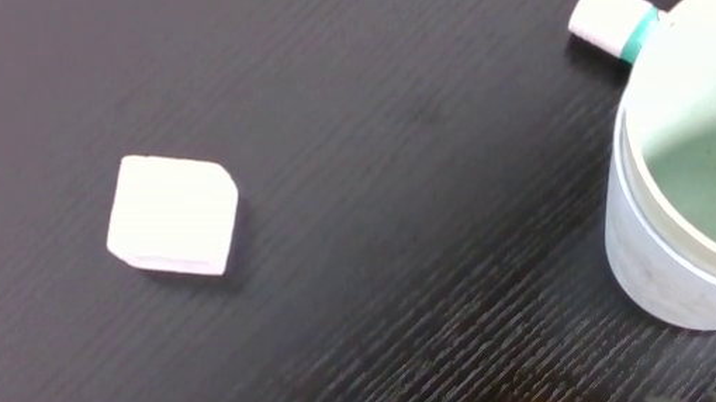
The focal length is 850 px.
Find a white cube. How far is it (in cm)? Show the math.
Location: (172, 224)
Opposite edges: (112, 207), (234, 222)
Size in the image = sqrt((234 - 112)**2 + (222 - 207)**2) = 123 px
Physical size ~ 4.2 cm
Distance from the camera = focal length * physical size / size in the image = 850 * 4.2 / 123 = 29.0 cm
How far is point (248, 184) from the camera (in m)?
0.327
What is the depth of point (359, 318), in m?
0.305
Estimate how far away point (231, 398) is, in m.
0.303
